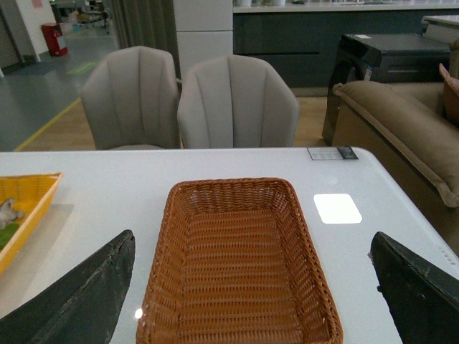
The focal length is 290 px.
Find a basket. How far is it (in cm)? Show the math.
Location: (237, 274)
Edges: (153, 260), (318, 260)
Size in the image = 318 - 153 = 165 px
Actual size: about 24.7 cm
Distance = focal length * actual size / size in the image = 290 * 24.7 / 165 = 43.4 cm
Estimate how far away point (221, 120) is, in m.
1.138
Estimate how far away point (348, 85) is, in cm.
158.0
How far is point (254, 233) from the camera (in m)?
0.546
